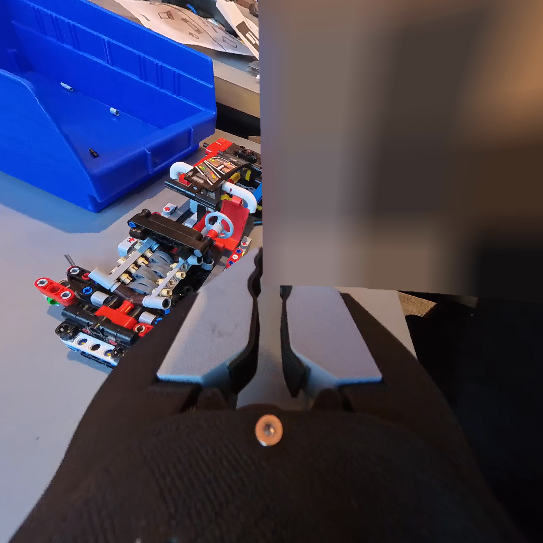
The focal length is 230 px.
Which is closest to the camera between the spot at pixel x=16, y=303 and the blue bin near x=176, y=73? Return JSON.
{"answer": "spot at pixel x=16, y=303"}
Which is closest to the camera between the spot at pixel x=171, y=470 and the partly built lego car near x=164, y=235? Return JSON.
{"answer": "spot at pixel x=171, y=470"}
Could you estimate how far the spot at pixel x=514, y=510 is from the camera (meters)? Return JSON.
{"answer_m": 0.149}
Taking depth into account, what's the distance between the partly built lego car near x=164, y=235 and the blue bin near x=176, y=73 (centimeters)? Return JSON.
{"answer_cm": 25.5}
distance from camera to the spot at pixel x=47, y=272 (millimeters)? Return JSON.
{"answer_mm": 167}
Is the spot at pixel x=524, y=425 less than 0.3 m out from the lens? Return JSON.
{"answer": true}
